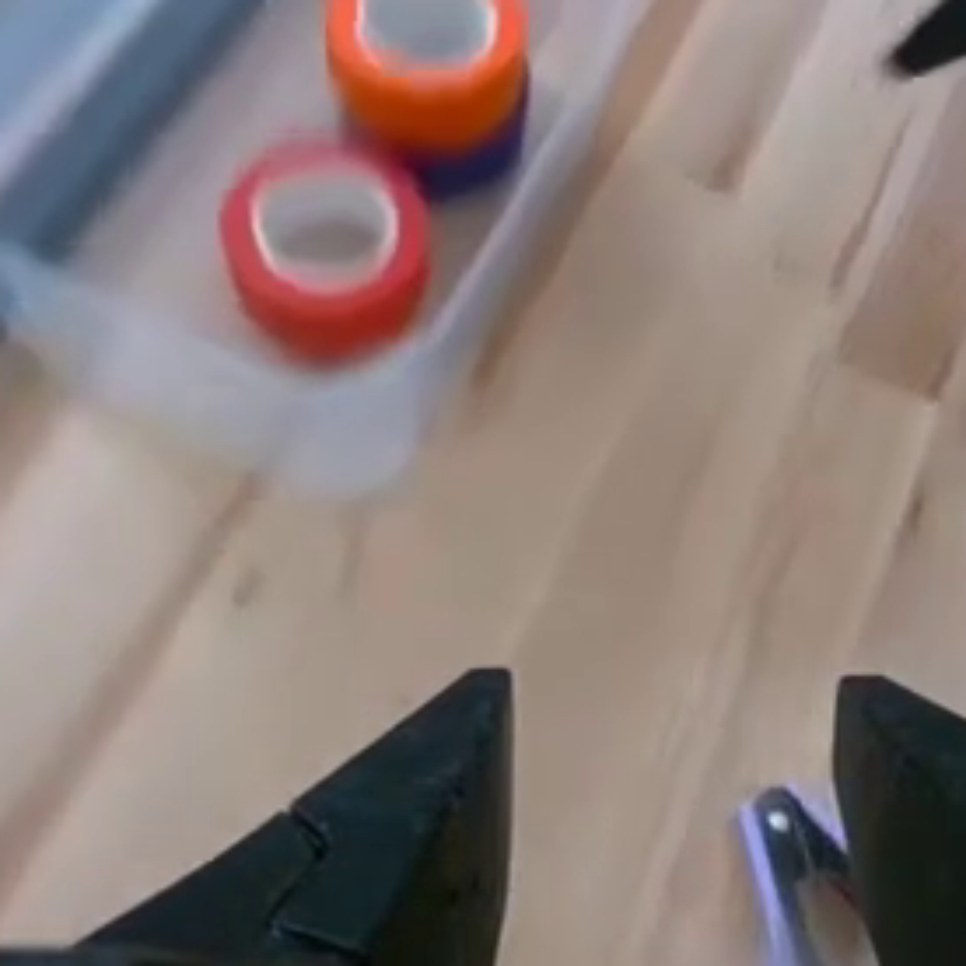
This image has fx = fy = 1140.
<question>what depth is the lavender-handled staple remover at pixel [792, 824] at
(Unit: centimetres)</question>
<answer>The lavender-handled staple remover at pixel [792, 824] sits about 30.7 cm away.</answer>
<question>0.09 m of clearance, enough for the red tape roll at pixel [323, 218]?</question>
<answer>Yes</answer>
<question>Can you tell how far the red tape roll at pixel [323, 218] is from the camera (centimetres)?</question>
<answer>It's roughly 35.6 cm from the lens.</answer>
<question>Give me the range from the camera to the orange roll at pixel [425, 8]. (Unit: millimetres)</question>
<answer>Roughly 352 mm from the viewpoint.</answer>
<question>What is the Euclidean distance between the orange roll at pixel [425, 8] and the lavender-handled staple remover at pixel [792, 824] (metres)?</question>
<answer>approx 0.269 m</answer>
